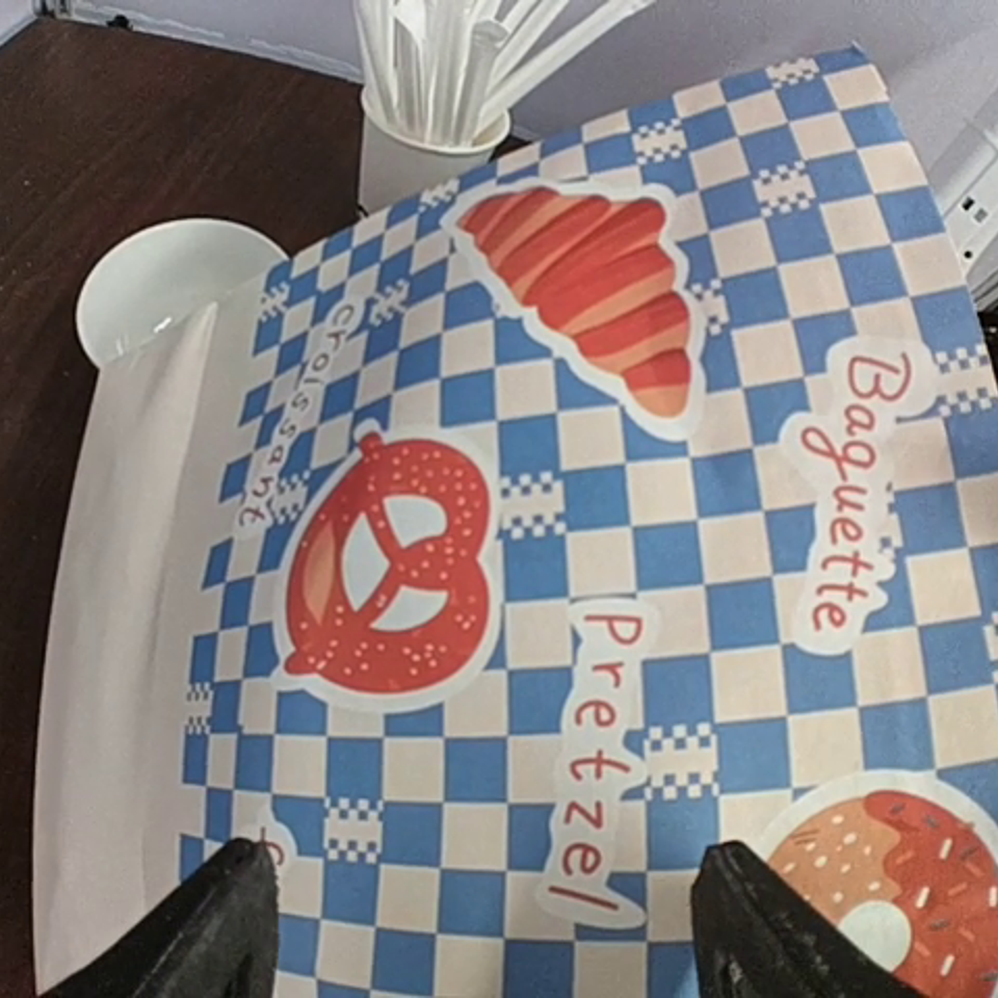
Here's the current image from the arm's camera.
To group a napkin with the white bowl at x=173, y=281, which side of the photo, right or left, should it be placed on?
left
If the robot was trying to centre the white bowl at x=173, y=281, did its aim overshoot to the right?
yes
